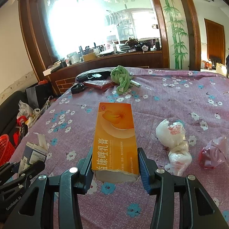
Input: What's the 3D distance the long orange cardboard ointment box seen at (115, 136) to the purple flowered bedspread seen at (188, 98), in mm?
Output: 287 millimetres
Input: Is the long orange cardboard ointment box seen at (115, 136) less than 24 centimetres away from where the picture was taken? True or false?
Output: True
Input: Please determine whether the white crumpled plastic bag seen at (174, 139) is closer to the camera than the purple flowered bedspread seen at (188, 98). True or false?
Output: True
